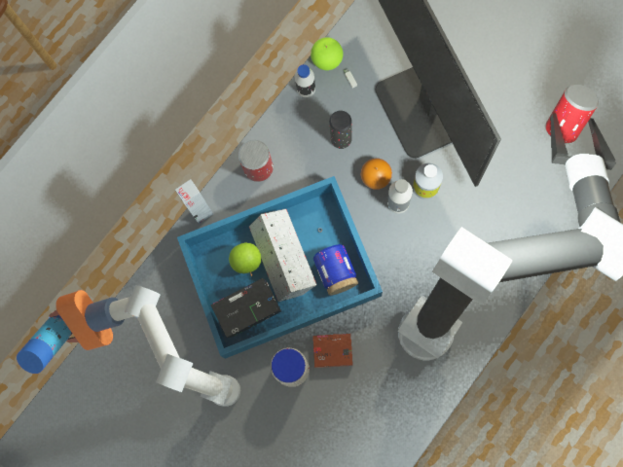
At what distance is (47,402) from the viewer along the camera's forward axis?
2.07 metres

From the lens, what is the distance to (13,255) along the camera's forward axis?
2.33m

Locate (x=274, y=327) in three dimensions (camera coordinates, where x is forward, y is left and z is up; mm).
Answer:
(2082, 89, -223)

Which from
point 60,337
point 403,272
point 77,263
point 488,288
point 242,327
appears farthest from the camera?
point 77,263

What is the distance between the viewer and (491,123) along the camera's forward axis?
169.0 centimetres

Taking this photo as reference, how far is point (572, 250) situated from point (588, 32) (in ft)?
2.81

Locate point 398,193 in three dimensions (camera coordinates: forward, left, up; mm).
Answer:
(2006, -199, 93)

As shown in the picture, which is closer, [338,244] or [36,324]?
[338,244]

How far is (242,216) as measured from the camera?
2.07m

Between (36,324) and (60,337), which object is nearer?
(60,337)

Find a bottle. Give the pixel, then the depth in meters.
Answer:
[427, 181], 2.031 meters

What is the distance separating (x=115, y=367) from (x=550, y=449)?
1314mm

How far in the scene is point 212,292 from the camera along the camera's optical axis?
6.916 ft

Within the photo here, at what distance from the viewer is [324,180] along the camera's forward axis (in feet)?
6.83

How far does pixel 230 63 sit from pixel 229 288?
3.132ft

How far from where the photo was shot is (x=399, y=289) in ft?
6.86

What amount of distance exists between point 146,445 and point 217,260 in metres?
0.46

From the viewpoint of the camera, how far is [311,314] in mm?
2012
